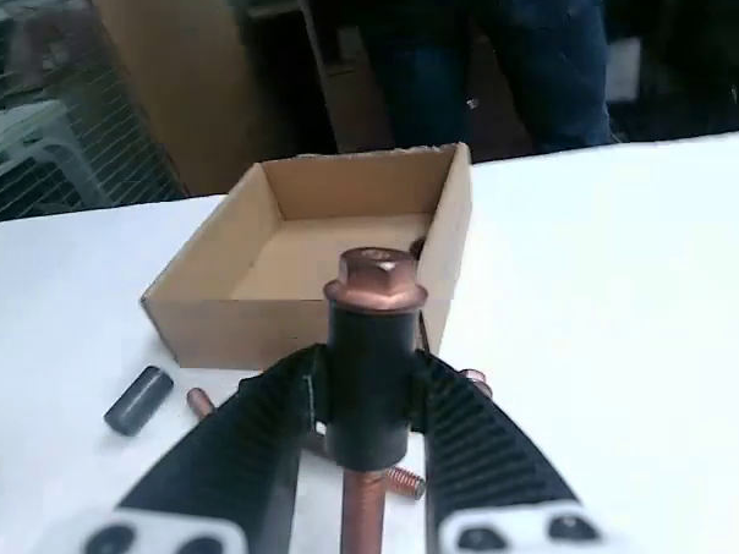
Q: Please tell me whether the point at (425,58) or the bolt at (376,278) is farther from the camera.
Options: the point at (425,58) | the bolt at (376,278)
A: the point at (425,58)
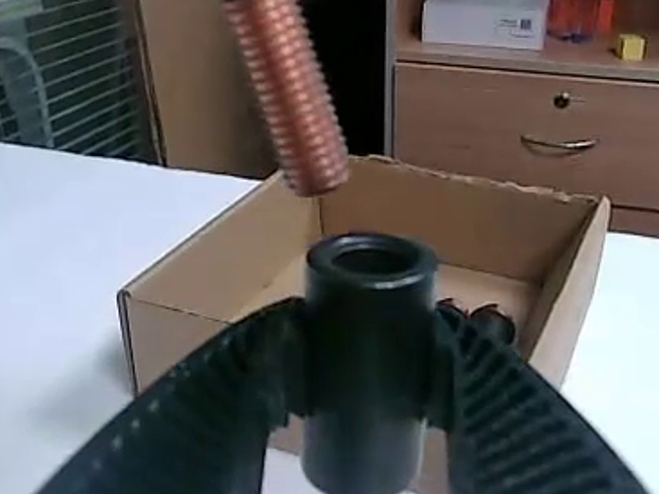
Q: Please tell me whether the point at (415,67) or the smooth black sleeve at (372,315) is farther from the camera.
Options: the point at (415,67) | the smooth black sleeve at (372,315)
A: the point at (415,67)
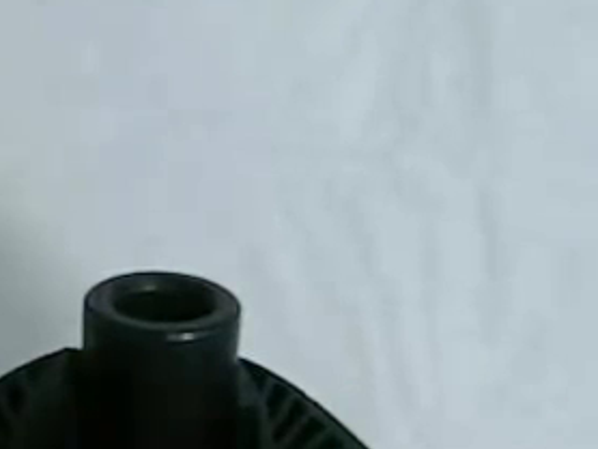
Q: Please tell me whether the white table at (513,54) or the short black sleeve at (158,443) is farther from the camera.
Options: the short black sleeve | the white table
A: the white table
